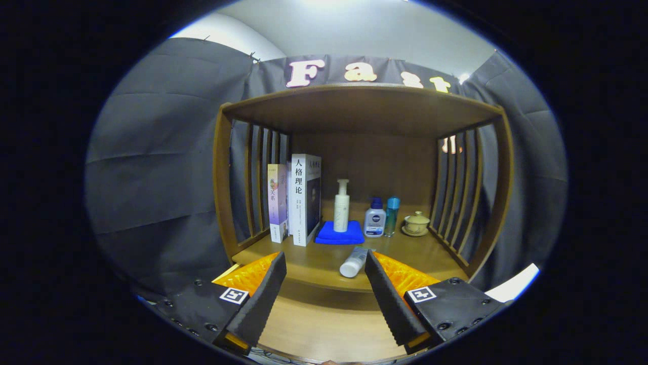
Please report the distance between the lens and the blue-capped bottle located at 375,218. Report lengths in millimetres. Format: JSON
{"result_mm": 454}

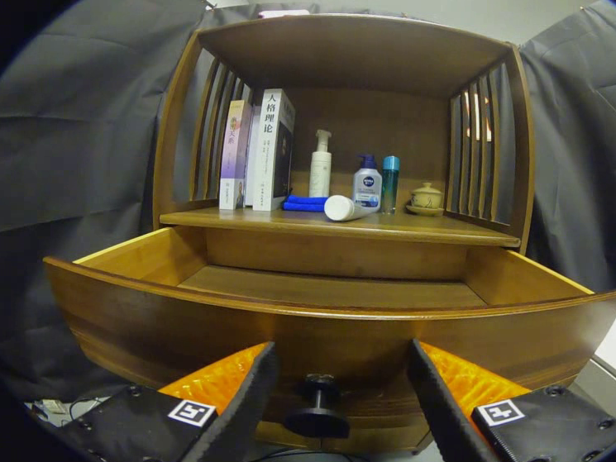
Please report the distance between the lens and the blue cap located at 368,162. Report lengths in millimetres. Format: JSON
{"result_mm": 544}

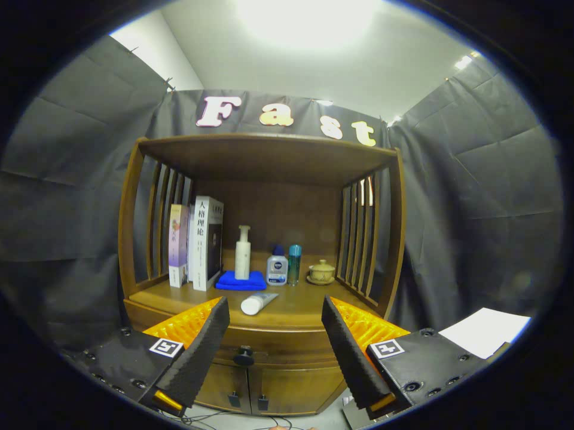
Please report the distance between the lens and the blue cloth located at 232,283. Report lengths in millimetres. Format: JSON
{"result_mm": 464}

